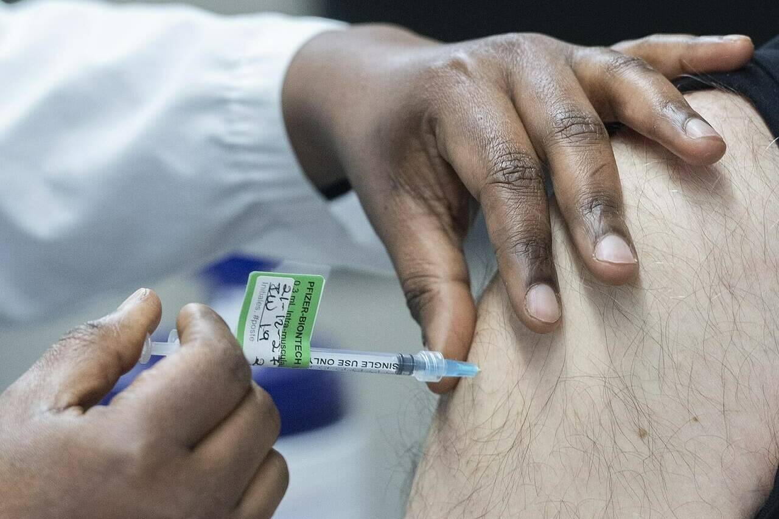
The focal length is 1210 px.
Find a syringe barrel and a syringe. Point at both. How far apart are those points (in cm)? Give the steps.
Syringe barrel: pixel (358, 361), depth ~ 40.3 cm
Syringe: pixel (358, 360), depth ~ 40.3 cm
Offset across the image ~ 0.1 cm
Depth offset = 40.3 - 40.3 = 0.0 cm
Distance = sqrt(offset across the image**2 + depth offset**2) = sqrt(0.1**2 + 0.0**2) = 0.1 cm
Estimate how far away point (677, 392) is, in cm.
38.1
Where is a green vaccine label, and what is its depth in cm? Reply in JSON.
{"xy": [279, 318], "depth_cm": 37.9}
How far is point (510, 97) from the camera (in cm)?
44.6
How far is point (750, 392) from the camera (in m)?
0.376
